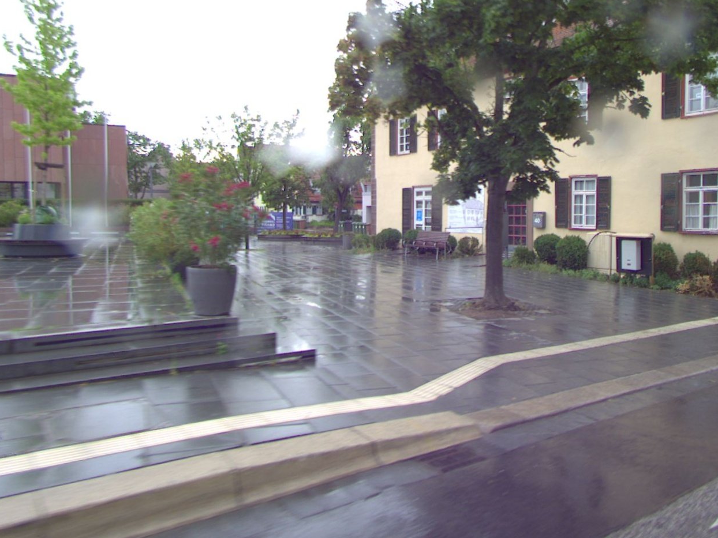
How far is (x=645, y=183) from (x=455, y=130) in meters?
7.35

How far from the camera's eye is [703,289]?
1296cm

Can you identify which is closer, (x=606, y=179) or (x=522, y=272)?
(x=522, y=272)

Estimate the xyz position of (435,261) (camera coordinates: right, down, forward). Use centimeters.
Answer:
(246, -23, 1832)

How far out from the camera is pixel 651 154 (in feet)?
50.1

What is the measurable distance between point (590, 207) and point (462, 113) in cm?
936

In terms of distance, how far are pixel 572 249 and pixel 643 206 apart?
86.5 inches

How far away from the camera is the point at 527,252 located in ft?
56.4

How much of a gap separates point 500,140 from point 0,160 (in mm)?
38140

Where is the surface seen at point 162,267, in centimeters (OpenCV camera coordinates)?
(-401, -5, 1186)

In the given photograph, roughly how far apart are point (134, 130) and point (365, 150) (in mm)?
45643

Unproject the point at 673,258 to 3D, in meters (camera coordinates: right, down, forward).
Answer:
(7.94, -0.25, 14.23)

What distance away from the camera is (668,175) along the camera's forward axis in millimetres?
14808

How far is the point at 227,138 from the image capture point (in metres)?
26.6

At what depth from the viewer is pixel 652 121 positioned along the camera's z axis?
49.7ft

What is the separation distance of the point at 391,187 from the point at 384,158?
1348 mm

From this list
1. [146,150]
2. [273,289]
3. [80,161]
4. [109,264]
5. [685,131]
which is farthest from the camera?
[146,150]

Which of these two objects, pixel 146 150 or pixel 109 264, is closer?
pixel 109 264

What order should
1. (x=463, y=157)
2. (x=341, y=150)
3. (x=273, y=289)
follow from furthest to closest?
(x=341, y=150) → (x=273, y=289) → (x=463, y=157)

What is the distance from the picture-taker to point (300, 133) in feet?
136

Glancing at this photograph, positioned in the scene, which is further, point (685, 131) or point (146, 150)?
point (146, 150)

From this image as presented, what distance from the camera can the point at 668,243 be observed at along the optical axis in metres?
14.5

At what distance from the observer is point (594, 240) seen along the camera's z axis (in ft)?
53.8
